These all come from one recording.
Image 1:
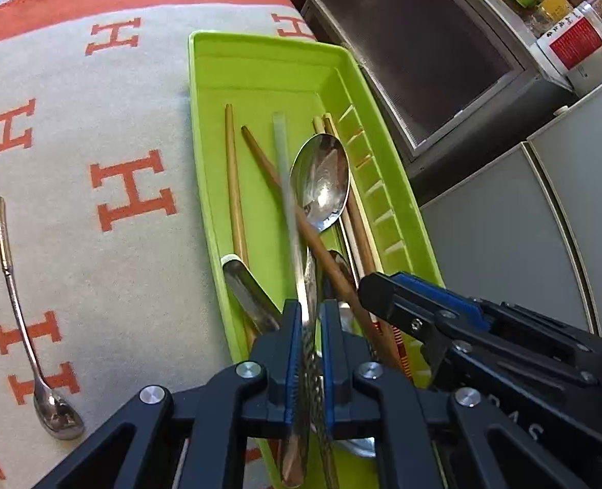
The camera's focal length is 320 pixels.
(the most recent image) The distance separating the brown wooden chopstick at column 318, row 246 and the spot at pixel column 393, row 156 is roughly seventy-one millimetres.
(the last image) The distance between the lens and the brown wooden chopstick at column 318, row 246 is one hundred seventy millimetres.
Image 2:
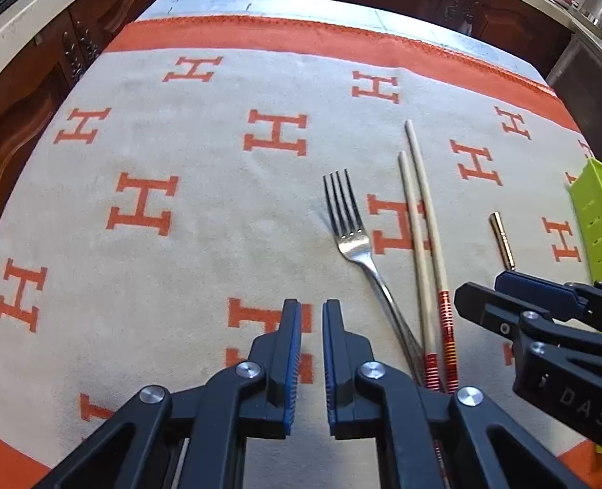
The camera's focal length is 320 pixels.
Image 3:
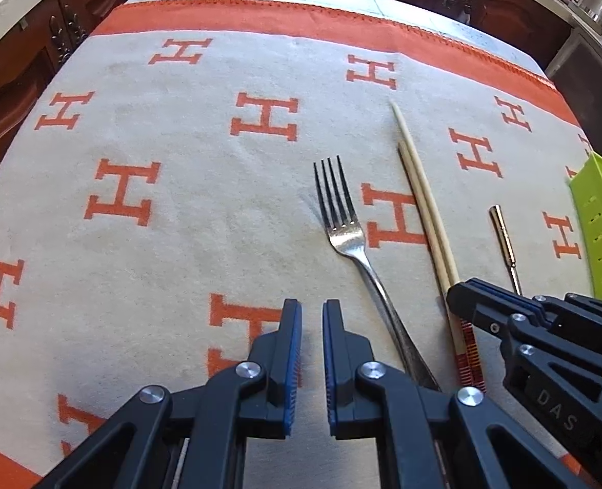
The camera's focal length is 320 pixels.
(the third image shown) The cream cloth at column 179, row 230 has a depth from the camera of one hundred sixty-six millimetres.
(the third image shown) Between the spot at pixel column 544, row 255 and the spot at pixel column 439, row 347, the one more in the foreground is the spot at pixel column 439, row 347.
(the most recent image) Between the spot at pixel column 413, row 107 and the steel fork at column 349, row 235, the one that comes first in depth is the steel fork at column 349, row 235.
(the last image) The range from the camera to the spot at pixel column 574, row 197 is two hundred thirty-four millimetres.
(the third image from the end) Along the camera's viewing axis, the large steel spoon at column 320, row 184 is one hundred eighty-four millimetres out.
